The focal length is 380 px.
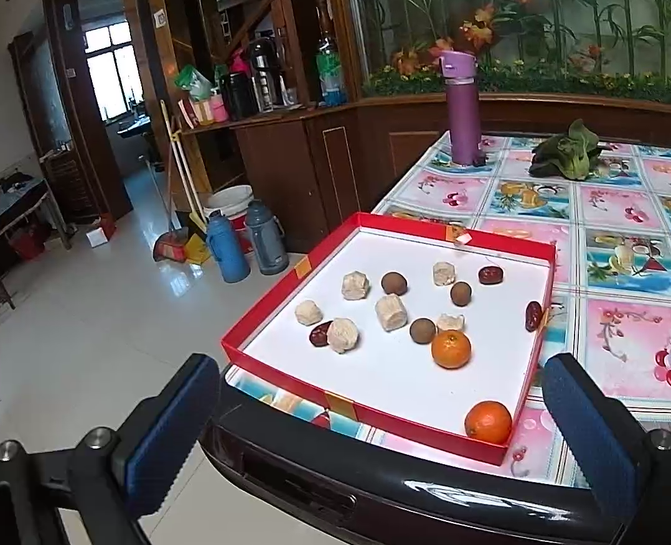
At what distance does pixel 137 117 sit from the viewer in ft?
13.574

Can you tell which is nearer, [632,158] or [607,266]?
[607,266]

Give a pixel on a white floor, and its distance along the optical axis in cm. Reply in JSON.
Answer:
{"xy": [249, 518], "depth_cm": 91.5}

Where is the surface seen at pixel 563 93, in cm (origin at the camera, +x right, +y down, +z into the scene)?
(86.0, -68.3, 115.8)

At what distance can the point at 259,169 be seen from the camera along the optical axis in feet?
5.948

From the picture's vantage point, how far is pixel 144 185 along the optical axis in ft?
12.611

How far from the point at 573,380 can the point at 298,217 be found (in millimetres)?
1831

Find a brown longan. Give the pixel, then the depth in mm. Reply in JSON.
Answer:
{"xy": [422, 330], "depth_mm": 322}

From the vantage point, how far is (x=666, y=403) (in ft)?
0.679

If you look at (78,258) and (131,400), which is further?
(78,258)

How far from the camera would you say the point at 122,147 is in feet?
12.313

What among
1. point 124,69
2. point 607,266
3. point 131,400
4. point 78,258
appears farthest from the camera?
point 124,69

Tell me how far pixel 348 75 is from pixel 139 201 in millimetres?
2889

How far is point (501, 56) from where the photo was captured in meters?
1.236

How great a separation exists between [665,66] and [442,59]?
1.194 metres

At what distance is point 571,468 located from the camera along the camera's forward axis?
0.202 meters

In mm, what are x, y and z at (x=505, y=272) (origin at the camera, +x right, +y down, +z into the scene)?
(185, 1, 391)

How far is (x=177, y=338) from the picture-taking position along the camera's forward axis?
1632mm

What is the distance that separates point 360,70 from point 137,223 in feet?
7.878
